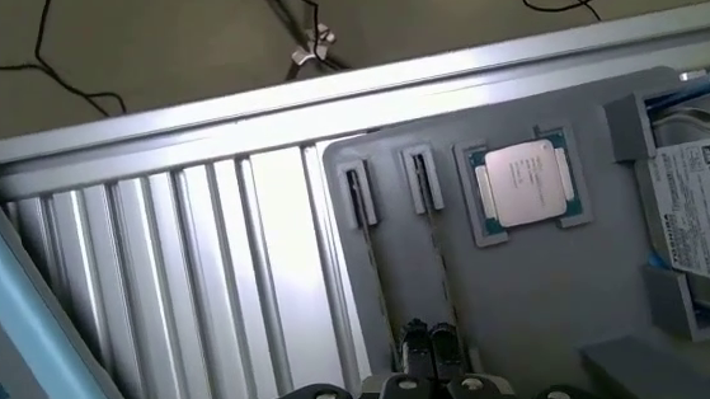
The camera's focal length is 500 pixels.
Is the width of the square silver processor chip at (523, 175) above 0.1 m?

no

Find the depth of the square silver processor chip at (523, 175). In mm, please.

approx. 266 mm

